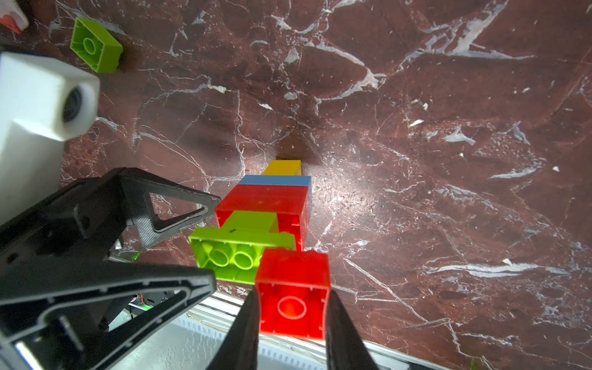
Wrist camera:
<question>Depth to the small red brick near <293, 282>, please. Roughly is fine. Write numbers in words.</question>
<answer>Nine centimetres.</answer>
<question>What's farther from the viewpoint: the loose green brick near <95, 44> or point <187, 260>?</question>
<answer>Point <187, 260>.</answer>
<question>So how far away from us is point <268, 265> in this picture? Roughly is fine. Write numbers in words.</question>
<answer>Ten centimetres.</answer>
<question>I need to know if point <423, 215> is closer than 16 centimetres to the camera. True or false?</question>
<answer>False.</answer>
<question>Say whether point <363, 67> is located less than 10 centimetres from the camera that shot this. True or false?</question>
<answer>False.</answer>
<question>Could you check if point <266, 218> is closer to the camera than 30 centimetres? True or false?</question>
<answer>True.</answer>
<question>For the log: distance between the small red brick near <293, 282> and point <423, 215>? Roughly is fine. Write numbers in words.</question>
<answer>Twenty centimetres.</answer>
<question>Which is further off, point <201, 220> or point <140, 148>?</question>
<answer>Point <140, 148>.</answer>
